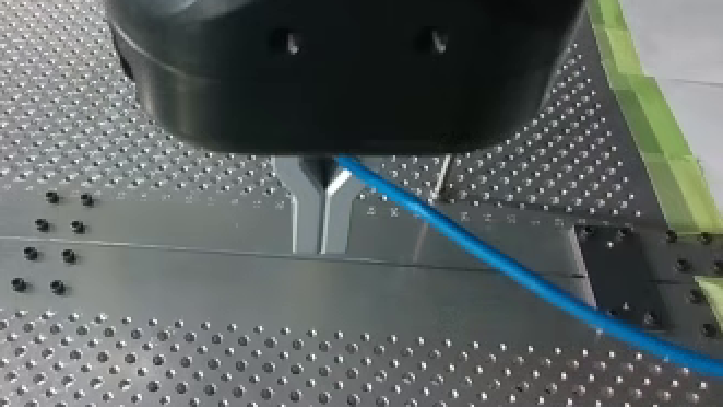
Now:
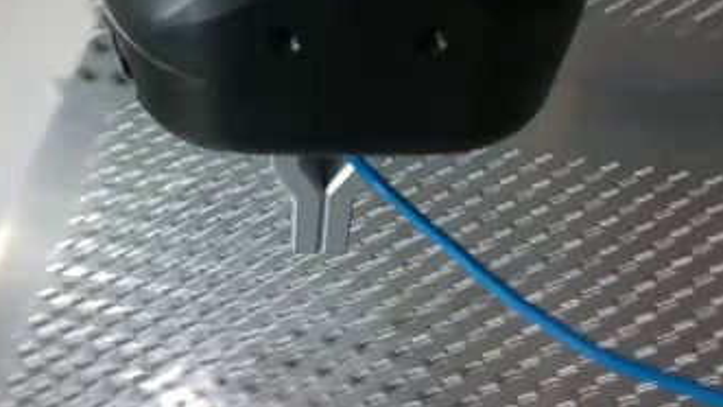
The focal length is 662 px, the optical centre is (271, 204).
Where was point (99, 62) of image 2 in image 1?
out of view
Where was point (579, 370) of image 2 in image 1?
out of view
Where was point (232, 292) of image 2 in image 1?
out of view
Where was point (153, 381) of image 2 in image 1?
out of view
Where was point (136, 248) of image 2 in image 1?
out of view
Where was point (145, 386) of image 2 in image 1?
out of view
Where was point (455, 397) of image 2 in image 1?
out of view
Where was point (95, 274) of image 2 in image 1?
out of view
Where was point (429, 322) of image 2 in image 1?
out of view
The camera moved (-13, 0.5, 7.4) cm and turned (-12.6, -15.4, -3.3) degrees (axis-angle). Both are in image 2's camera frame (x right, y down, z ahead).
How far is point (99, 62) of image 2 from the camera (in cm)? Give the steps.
Match in image 1: out of view, so can't triangulate
Depth by eye ~ 54.5 cm
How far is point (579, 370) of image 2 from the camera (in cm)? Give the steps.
Match in image 1: out of view, so can't triangulate
Depth by eye ~ 37.1 cm
